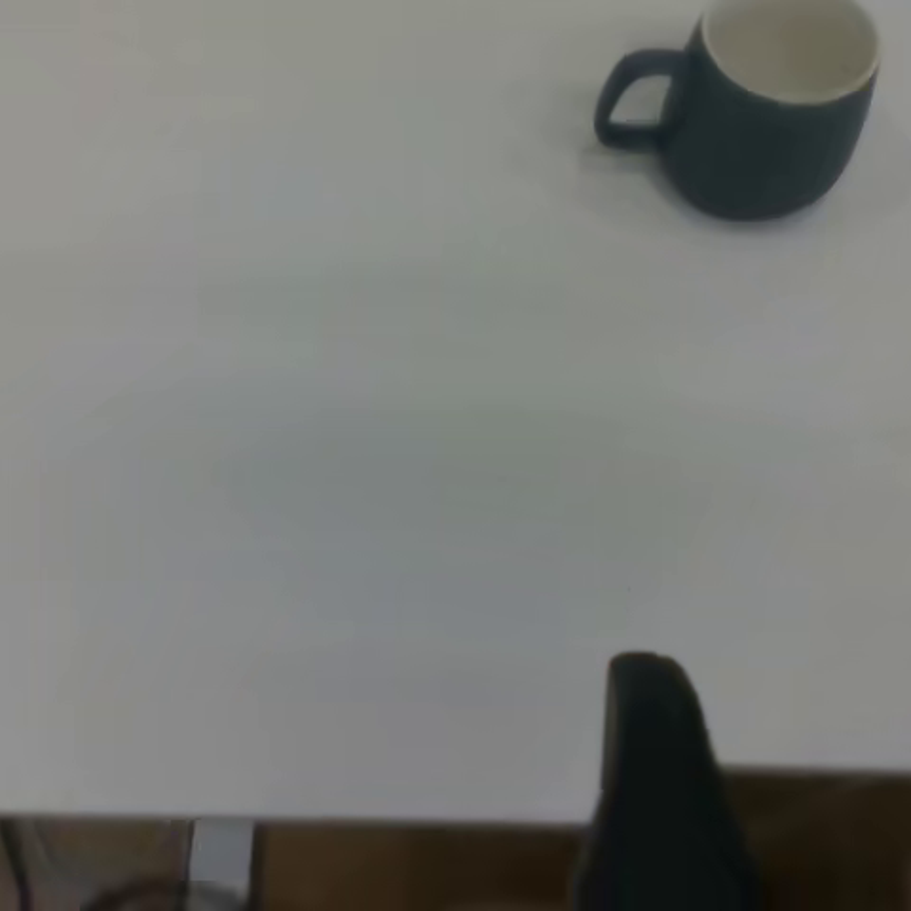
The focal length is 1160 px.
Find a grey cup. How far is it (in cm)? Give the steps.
Position in the image: (771, 105)
Opposite edges: (596, 111), (868, 111)
Size in pixels = 868 − 596 = 272 px
Physical size ≈ 12.2 cm
Distance from the camera = focal length × physical size ÷ size in pixels = 1160 × 12.2 ÷ 272 = 52.0 cm
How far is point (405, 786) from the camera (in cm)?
45.7
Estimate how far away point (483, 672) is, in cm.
47.5
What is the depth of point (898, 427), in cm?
52.6
